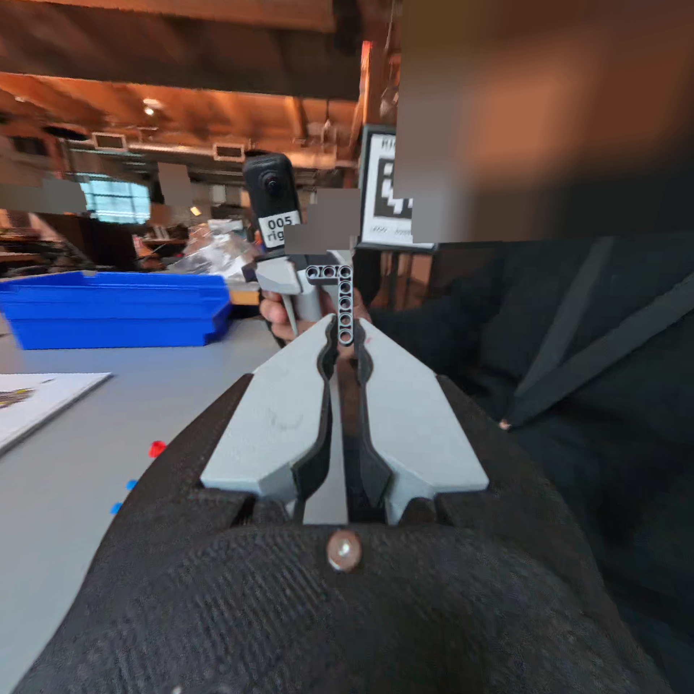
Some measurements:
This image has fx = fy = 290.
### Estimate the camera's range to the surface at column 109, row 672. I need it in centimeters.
approximately 3.8 centimeters

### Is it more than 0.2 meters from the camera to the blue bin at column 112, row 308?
yes

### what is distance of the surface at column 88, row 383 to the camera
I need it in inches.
approximately 14.0 inches

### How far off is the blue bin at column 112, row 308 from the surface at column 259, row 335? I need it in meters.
approximately 0.236 meters

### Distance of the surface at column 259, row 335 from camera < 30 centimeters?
no

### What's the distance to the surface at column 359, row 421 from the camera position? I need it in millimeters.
approximately 326 millimeters

